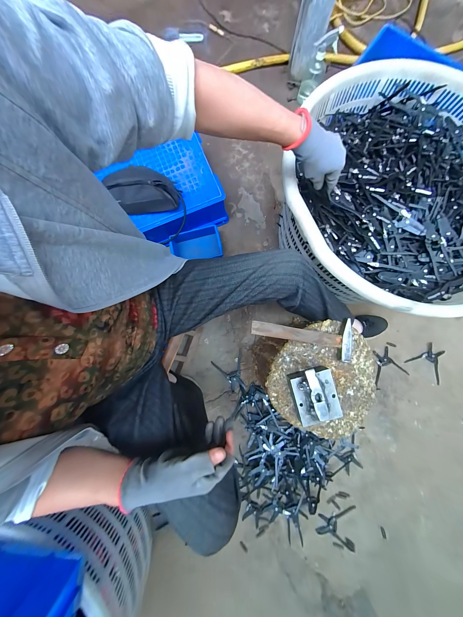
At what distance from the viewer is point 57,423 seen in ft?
0.72

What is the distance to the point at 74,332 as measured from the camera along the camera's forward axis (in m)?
0.22

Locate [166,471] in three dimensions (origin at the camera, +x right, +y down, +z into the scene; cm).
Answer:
(-8.6, 21.6, 26.2)

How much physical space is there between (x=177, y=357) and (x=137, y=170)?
2.038 ft

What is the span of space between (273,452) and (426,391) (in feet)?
2.00

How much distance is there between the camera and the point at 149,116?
206 mm

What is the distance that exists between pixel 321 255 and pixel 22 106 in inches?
17.60

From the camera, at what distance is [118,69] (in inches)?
6.73

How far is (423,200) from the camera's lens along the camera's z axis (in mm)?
511

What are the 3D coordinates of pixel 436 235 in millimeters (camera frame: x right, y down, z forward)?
(484, -174, 471)

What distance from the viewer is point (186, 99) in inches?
9.04

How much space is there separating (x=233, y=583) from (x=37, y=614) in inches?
32.89

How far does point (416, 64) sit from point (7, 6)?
33.87 inches

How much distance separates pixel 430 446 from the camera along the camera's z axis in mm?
714

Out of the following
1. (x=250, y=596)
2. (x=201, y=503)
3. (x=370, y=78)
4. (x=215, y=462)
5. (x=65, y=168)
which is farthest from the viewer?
(x=250, y=596)

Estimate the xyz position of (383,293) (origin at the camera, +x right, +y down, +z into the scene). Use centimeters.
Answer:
(32.2, -3.2, 42.1)

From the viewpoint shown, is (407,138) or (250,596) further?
(250,596)

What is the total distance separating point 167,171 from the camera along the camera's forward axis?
694 mm

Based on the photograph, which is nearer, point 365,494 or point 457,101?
point 457,101

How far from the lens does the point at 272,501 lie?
0.66 meters

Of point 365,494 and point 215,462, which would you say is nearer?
point 215,462

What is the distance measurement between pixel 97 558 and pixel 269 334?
64.2 cm

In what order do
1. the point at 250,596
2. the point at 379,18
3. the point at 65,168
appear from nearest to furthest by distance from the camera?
the point at 65,168, the point at 250,596, the point at 379,18
